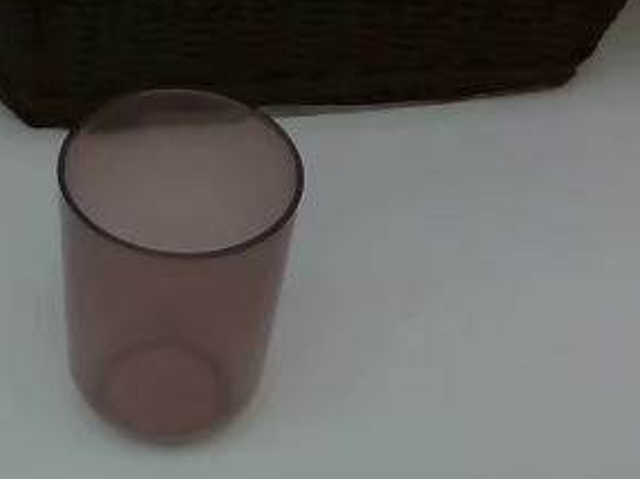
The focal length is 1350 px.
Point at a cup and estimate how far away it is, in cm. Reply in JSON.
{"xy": [180, 184], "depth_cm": 39.9}
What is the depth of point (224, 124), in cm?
38.9
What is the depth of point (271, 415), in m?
0.445
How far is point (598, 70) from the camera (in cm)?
55.8
